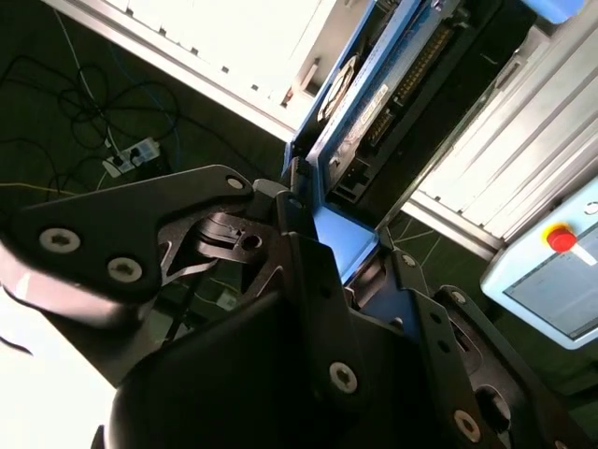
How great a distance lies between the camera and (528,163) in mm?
465

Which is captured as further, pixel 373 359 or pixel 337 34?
pixel 337 34

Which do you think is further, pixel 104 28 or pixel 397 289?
pixel 104 28

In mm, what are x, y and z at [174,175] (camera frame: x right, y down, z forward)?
(-33, -13, 99)

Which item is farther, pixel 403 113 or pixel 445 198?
pixel 445 198

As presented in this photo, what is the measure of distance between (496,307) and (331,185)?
1.81 m

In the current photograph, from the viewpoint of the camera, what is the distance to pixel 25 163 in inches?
56.13

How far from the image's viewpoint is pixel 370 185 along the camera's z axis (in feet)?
0.42

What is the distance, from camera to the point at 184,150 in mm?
1365

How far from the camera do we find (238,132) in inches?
51.99

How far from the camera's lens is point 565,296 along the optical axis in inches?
20.79

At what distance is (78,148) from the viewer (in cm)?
138.2

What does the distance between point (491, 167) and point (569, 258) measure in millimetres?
168

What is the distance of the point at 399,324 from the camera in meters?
0.10

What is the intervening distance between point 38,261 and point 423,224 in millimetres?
1533

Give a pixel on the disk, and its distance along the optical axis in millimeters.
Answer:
(360, 118), 136 millimeters

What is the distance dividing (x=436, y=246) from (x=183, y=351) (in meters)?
1.60

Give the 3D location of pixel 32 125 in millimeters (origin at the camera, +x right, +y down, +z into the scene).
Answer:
(-982, -358, 1351)
